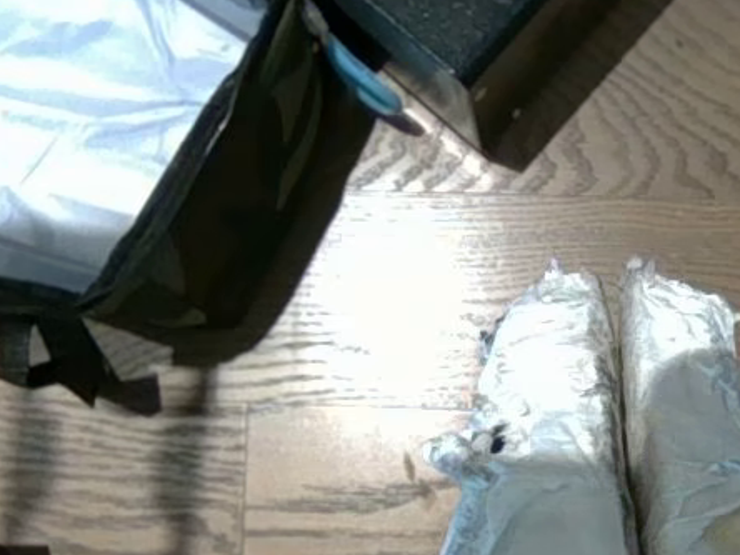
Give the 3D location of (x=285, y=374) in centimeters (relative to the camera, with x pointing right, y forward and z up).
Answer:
(-5.0, 66.7, -6.0)

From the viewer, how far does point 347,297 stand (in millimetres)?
667

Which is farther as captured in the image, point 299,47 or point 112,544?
point 112,544

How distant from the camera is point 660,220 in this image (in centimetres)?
64.4

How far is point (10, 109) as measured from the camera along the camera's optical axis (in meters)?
0.702

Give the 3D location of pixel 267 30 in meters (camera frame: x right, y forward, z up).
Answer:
(-0.046, 0.531, 0.115)

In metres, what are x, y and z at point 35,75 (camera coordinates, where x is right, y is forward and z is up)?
(-0.201, 0.704, 0.121)

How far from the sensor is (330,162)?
677 mm

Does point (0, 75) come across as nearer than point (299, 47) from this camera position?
No

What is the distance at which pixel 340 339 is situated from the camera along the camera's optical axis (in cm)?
66.5

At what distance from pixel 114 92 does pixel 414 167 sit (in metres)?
0.188

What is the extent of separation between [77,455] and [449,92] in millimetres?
320

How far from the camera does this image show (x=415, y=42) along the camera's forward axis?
0.528m

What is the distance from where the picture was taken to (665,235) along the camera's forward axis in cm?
64.3

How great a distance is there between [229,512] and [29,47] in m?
0.310

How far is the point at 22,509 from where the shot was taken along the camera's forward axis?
680 mm

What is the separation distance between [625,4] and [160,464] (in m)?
0.400

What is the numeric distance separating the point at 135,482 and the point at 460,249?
0.799 ft

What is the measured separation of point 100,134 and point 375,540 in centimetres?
29.8

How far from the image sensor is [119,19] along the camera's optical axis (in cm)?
69.9
